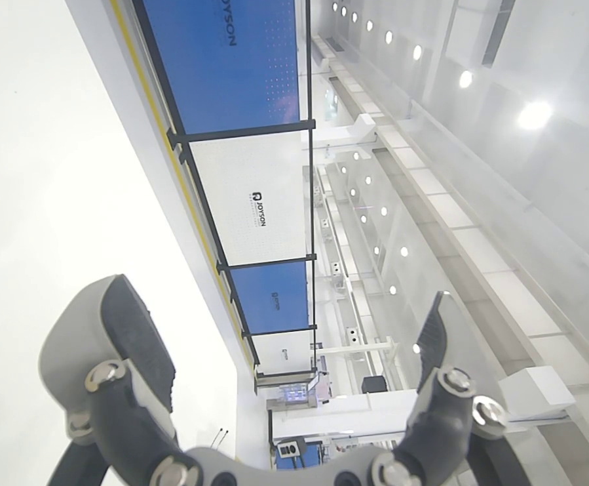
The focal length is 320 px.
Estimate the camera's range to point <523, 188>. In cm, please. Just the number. 310.8
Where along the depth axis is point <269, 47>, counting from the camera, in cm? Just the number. 202.8
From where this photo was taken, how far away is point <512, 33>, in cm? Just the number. 304.5
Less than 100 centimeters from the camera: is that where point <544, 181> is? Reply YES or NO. NO
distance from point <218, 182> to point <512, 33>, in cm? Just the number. 313.6
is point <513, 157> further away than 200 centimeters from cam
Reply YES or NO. YES
